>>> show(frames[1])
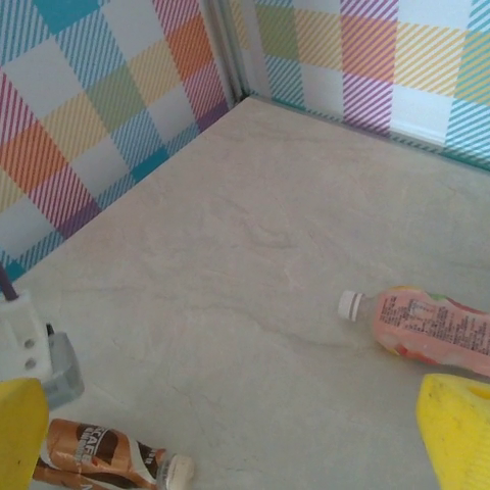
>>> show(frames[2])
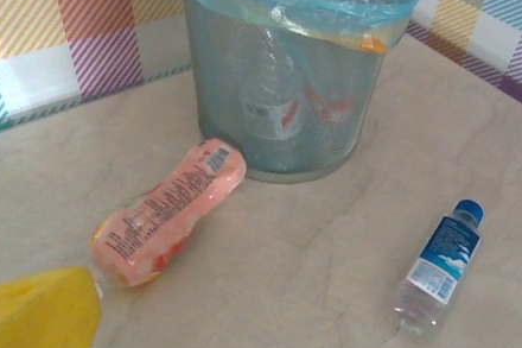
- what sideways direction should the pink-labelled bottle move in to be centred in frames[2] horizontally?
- Right
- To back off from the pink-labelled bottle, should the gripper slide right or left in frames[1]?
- Left
